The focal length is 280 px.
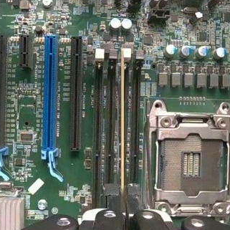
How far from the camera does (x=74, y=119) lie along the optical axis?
0.223m

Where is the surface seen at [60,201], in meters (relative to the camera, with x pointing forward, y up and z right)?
(0.231, -0.071, -0.045)

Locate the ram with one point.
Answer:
(123, 116)

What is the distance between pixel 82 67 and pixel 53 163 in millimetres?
80

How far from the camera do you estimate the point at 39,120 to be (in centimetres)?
22.8

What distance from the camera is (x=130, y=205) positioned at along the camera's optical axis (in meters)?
0.134

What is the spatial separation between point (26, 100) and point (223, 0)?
18.5 cm

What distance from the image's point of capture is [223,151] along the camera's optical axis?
23.8cm

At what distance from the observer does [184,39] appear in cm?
23.4

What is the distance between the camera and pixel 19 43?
21.7cm

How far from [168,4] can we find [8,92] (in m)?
0.151

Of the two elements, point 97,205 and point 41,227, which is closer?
point 41,227

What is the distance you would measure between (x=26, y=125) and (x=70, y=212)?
8.0 centimetres

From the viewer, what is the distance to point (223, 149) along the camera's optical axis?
238mm

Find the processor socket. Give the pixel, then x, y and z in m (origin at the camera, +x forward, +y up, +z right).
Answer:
(191, 160), at (0.237, -0.037, 0.063)

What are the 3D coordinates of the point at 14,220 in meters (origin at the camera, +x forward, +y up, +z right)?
(0.221, -0.083, -0.079)

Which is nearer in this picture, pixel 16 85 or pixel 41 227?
pixel 41 227

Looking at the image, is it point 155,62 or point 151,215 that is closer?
point 151,215

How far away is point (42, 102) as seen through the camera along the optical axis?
0.228 metres
